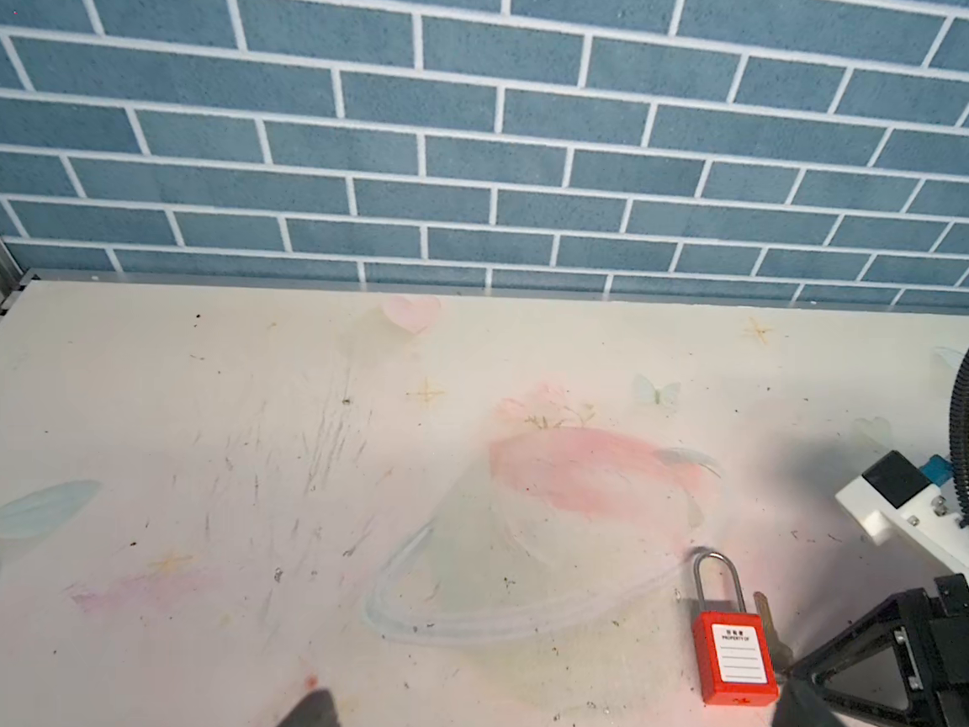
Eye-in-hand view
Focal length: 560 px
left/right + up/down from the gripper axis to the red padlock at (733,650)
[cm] 11.2 cm right, then 19.6 cm down.
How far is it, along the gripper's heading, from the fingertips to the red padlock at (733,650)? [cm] 17.3 cm.
